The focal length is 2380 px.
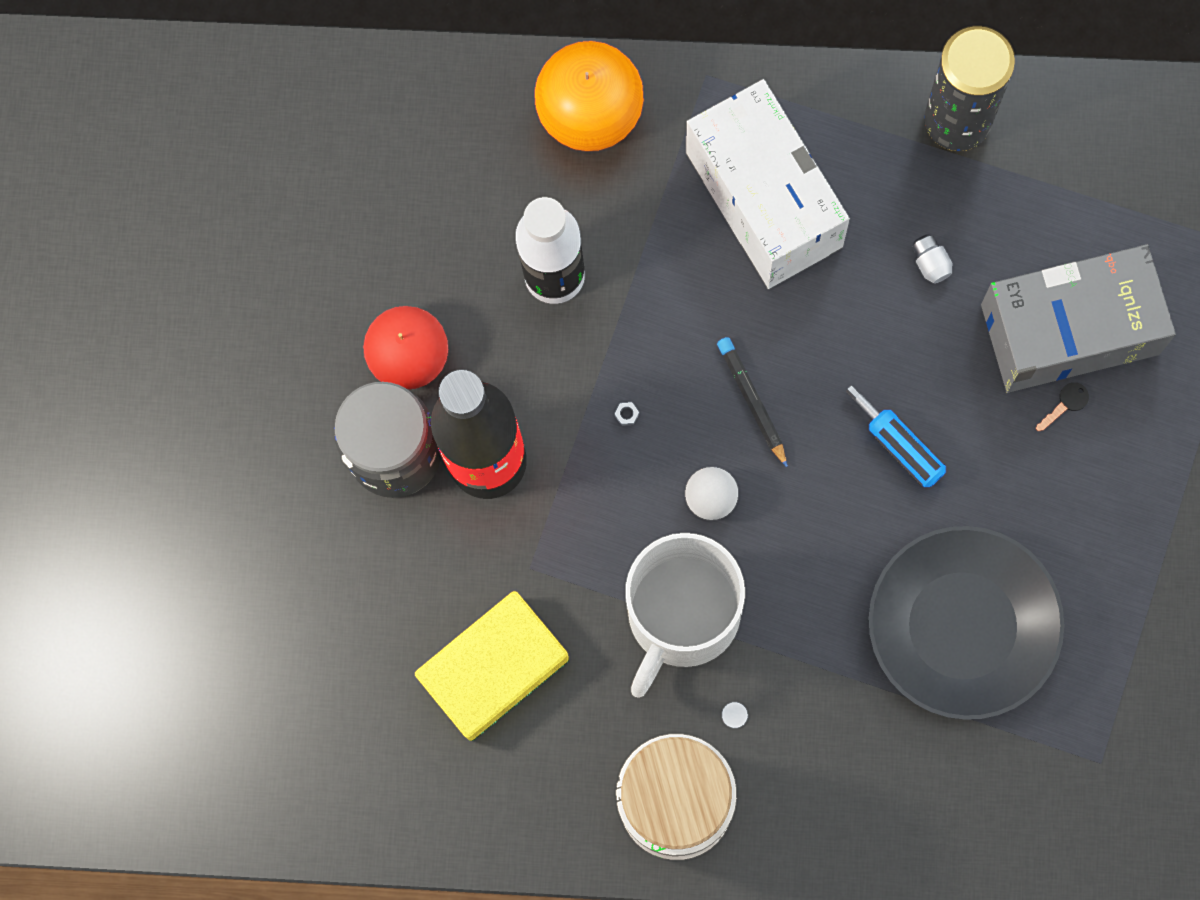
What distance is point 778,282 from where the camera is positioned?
1844 mm

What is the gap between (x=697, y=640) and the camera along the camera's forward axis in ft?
5.870

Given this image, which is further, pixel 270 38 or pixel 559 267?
pixel 270 38

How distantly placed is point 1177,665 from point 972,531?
0.183 metres

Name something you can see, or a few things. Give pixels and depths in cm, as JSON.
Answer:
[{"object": "can", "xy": [968, 88], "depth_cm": 173.8}, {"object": "plate", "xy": [966, 622], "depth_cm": 178.6}]

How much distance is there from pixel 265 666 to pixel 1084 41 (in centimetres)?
110.0

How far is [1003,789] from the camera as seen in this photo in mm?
1764

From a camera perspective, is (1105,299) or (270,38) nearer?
(1105,299)

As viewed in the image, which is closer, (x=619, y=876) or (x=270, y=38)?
(x=619, y=876)

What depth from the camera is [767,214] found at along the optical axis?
1780mm

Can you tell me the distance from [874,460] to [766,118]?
0.272 meters

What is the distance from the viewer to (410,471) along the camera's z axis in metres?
1.750

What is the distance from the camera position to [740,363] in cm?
182.8

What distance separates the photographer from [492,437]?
1668mm

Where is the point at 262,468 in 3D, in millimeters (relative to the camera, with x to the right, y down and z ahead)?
(-260, 14, 1831)

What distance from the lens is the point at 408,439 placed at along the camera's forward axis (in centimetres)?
173.4

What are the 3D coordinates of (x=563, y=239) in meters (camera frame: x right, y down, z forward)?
(-0.027, -0.153, 1.732)

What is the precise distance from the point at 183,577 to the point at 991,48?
0.724 meters
